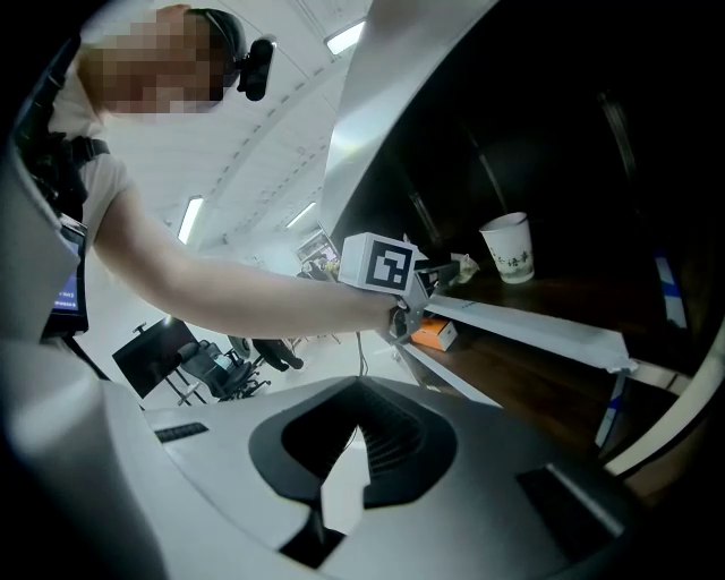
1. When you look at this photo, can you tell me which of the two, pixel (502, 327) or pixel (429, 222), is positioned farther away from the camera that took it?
Pixel (429, 222).
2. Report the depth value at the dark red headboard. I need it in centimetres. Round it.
I can't answer that: there isn't a dark red headboard in the photo.
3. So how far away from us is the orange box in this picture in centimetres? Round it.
54 centimeters.
